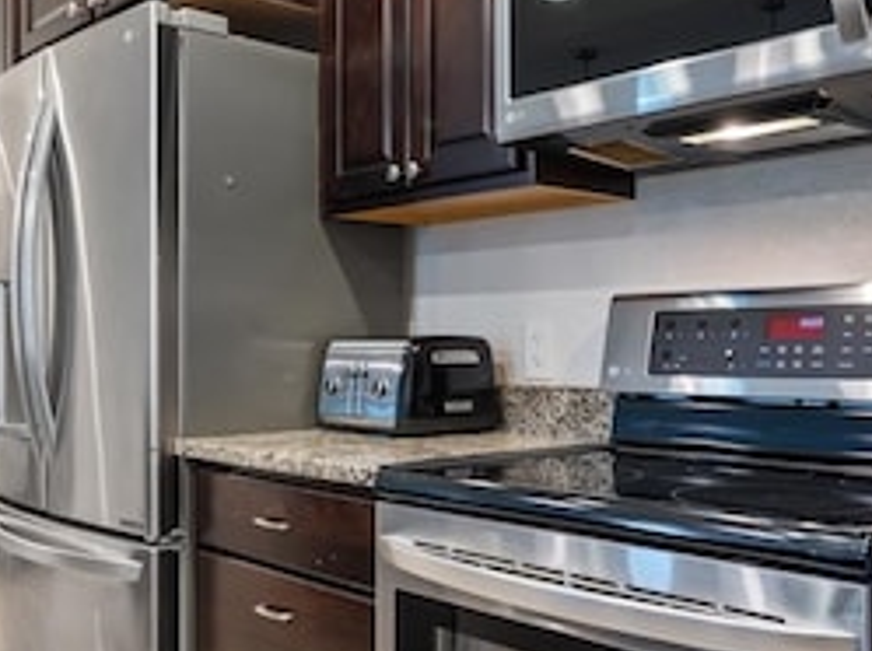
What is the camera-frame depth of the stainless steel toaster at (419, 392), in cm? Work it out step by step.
Opposite edges: (316, 390), (499, 384)
Actual size across the line of sight ≈ 39.3 cm
Apparent size = sqrt((499 - 316)^2 + (390 - 384)^2) = 183 px
Focal length ≈ 1040 px
Depth = focal length * actual size / apparent size = 1040 * 39.3 / 183 = 223.3 cm
